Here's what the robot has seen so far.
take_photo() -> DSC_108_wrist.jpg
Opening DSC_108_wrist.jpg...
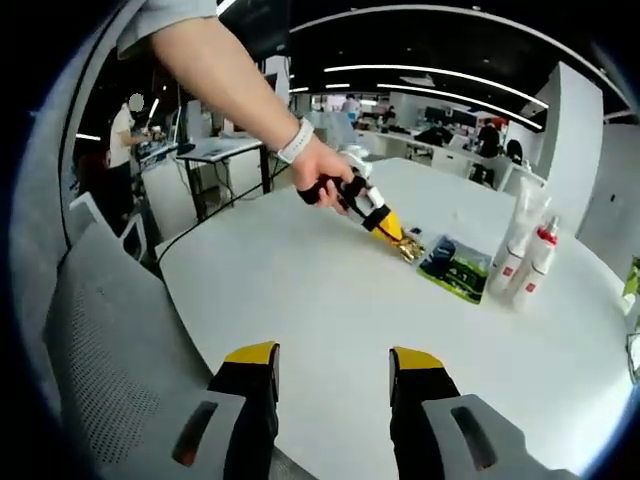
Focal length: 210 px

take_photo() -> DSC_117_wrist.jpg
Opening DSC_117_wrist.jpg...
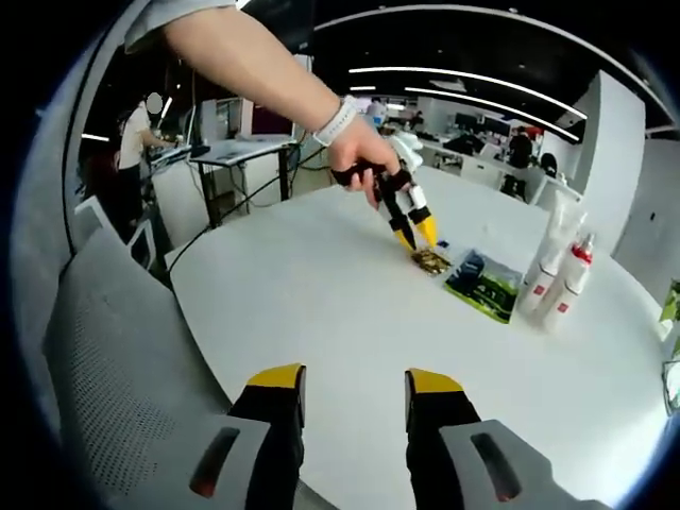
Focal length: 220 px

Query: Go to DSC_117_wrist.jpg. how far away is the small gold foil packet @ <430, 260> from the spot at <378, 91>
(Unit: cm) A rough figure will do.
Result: 599
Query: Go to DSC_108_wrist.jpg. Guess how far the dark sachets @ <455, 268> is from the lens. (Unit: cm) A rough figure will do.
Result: 31
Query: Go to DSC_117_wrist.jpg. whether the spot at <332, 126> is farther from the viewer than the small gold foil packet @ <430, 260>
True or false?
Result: false
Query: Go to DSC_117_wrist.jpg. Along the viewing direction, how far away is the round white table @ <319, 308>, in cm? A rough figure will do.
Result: 27
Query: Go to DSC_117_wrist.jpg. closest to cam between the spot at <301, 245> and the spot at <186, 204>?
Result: spot at <301, 245>
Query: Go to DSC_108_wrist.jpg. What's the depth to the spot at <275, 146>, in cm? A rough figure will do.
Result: 26
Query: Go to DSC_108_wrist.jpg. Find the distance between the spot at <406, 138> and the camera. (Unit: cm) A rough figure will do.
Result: 221
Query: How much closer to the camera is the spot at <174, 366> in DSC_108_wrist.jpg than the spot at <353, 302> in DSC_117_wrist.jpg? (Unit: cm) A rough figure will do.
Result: 12
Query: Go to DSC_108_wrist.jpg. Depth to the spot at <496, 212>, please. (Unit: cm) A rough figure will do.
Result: 56
